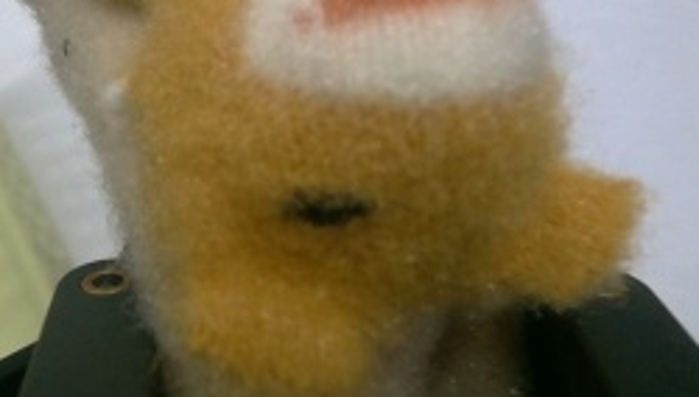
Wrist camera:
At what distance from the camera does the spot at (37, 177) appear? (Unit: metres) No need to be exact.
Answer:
Approx. 0.25 m.
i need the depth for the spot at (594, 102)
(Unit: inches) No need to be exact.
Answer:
Approx. 11 in.
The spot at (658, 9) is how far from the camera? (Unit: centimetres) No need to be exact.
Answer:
Approx. 30 cm.
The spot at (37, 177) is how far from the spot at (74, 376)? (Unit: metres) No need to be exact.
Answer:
Approx. 0.22 m.
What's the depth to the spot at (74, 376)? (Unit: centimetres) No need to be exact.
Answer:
Approx. 6 cm.
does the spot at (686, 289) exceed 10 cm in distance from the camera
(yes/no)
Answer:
Yes.
